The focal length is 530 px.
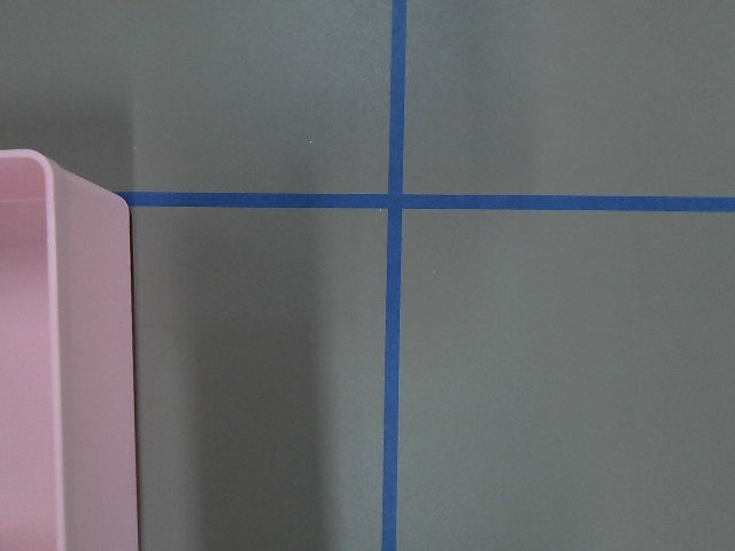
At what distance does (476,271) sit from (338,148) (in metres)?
0.13

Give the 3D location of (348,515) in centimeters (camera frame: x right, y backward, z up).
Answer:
(-1.4, -37.6, -17.2)

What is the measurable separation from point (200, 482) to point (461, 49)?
0.36 metres

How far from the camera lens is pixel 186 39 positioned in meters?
0.38

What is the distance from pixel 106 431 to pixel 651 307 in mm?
368

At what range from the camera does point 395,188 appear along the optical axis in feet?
1.22

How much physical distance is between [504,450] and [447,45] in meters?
0.29

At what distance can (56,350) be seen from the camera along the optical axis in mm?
275

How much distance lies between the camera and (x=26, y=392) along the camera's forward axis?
0.38 metres

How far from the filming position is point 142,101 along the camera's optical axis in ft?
1.24

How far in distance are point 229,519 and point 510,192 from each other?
0.31 metres

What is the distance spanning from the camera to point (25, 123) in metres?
0.38

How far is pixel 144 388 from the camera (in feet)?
1.24

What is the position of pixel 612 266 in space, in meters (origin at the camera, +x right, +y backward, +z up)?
(0.169, -0.368, 0.005)

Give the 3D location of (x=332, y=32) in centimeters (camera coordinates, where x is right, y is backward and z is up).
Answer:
(-2.6, -37.3, 17.0)

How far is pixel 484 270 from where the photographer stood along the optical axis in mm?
371

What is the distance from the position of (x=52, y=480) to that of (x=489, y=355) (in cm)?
32.4

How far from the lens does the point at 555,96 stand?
0.37 meters
